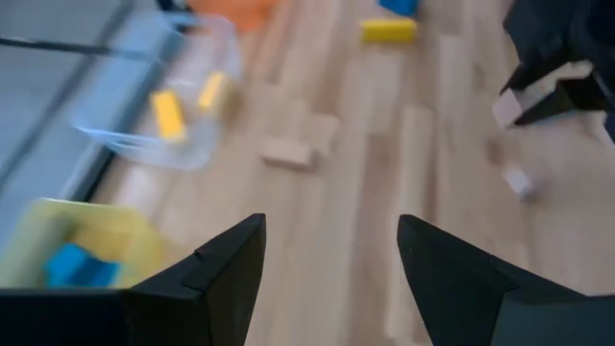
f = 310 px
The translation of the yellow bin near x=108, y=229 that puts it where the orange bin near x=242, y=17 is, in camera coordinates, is 126 mm right, 316 mm up and 140 mm forward.
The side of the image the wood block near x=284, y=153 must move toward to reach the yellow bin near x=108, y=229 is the left.
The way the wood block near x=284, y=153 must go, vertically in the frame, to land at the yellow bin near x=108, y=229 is down.
